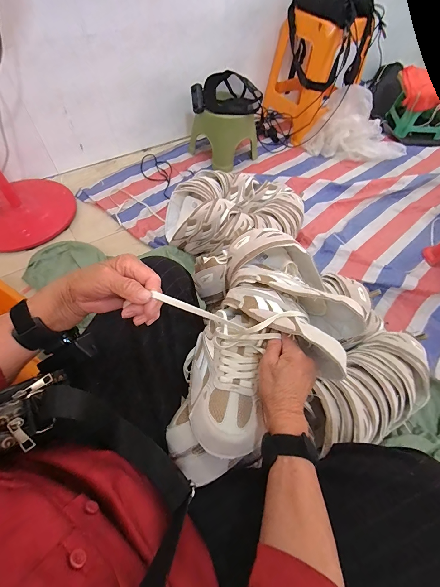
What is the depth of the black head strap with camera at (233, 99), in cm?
121.5
